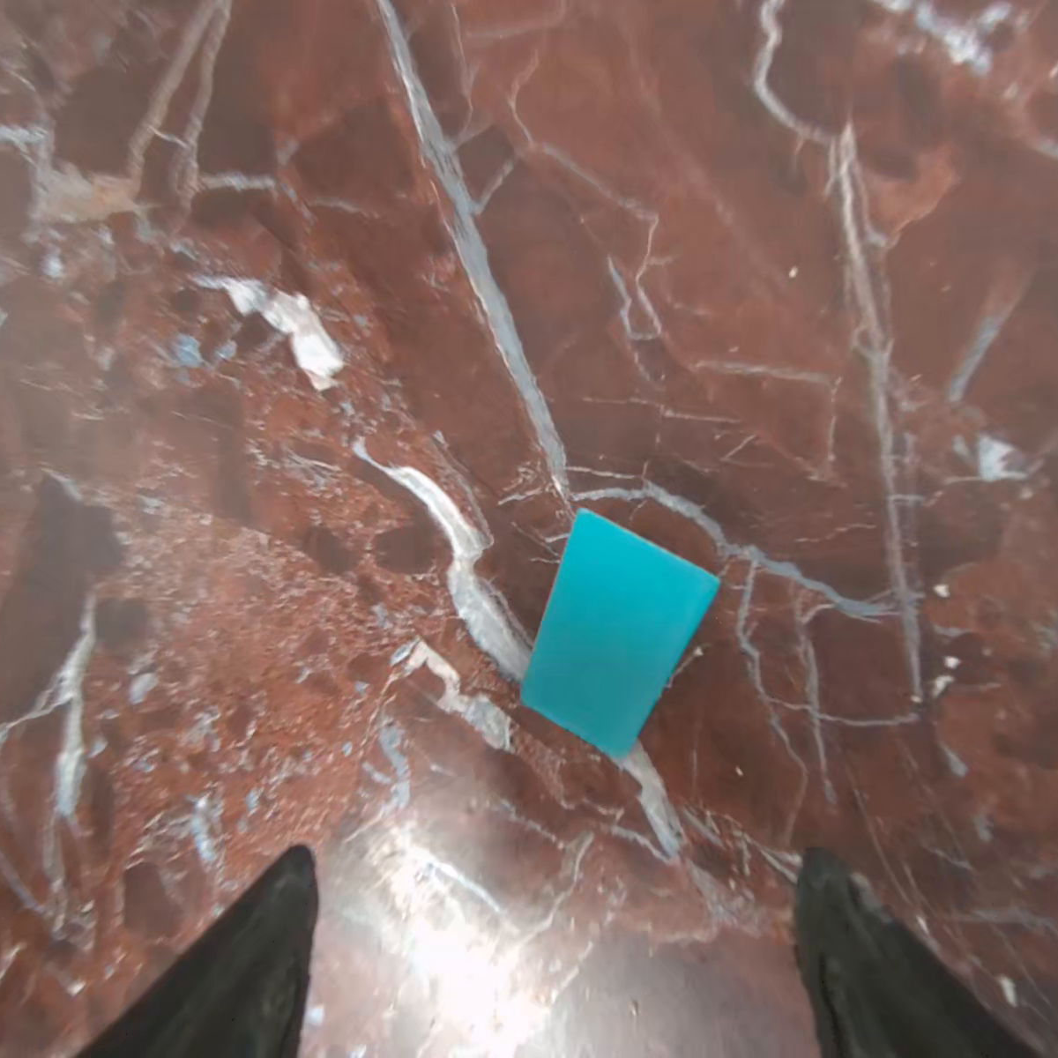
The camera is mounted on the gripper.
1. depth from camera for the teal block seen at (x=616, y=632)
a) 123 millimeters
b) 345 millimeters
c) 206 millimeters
a
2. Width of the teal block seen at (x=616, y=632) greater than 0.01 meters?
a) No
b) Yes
b
